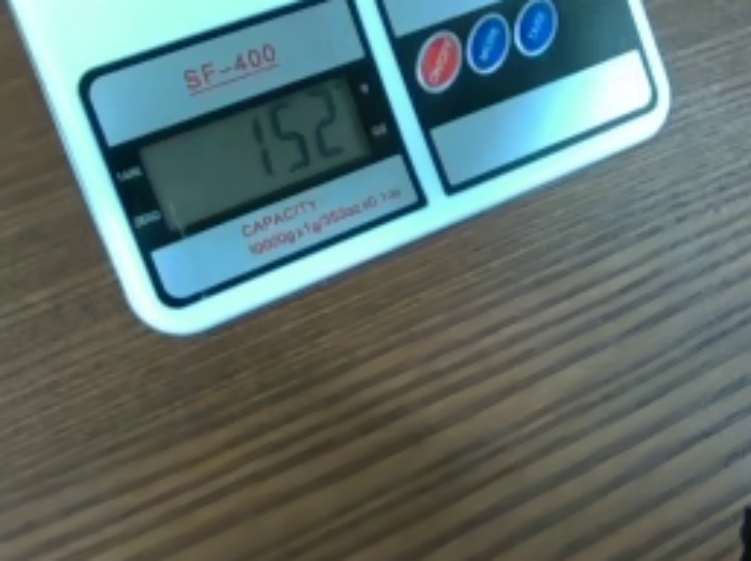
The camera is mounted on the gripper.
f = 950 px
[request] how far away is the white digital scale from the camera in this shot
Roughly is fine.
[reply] 9 inches or so.
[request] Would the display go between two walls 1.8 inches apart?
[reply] Yes
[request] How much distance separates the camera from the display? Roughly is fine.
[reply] It's roughly 9 inches from the lens.
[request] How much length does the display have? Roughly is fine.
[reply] I make the display about 2 inches.
